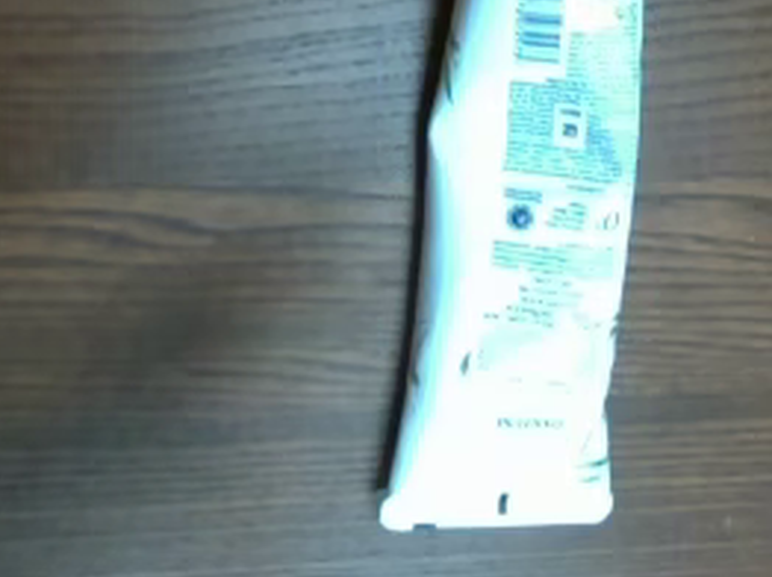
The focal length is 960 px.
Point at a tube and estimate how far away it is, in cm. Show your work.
Location: (499, 466)
Edges: (429, 173), (632, 188)
Span in pixels = sqrt((632 - 429)^2 + (188 - 173)^2) = 204 px
Physical span ≈ 5.8 cm
Depth = focal length * physical span / span in pixels = 960 * 5.8 / 204 = 27.3 cm
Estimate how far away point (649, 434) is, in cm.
31.7
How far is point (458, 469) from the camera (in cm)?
28.6
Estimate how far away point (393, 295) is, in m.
0.30
